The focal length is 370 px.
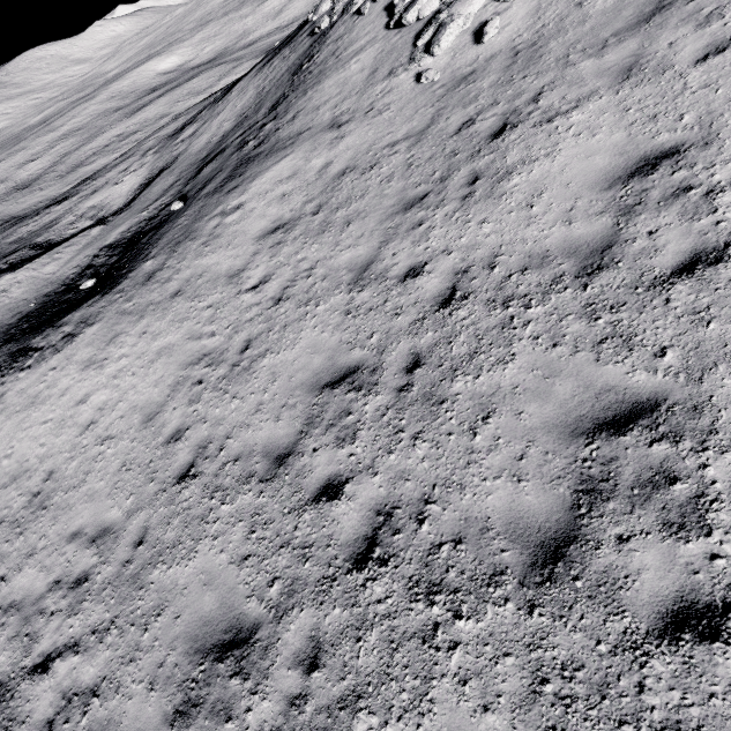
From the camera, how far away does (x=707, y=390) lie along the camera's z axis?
4.05 meters

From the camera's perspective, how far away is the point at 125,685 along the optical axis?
538 cm

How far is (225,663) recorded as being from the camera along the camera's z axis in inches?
194

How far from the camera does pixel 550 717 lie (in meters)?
3.36

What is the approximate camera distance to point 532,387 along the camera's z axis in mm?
4919

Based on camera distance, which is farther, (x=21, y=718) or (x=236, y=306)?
(x=236, y=306)

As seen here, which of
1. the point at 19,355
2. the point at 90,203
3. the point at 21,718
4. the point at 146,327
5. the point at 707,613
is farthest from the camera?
the point at 90,203

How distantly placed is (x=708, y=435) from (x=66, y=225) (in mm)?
34511

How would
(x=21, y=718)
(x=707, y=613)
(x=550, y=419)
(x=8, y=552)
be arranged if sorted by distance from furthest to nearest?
(x=8, y=552) > (x=21, y=718) > (x=550, y=419) > (x=707, y=613)

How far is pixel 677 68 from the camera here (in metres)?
6.22

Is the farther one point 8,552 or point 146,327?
point 146,327

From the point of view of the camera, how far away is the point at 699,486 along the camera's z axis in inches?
146

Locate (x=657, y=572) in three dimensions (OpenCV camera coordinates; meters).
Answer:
(2.79, 1.97, 3.53)

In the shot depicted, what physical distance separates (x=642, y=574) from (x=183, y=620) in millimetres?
6020

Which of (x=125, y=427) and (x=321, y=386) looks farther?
(x=125, y=427)

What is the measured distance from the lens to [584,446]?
432cm

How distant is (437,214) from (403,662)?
7211 millimetres

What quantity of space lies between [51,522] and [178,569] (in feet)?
13.9

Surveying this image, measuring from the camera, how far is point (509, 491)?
4.44 metres

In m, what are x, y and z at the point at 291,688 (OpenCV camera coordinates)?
(-0.89, 3.89, 4.42)

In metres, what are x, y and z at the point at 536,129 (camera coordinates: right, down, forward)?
(3.29, -4.54, 7.16)

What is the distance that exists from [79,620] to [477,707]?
6748 millimetres

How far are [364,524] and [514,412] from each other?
2.52 metres
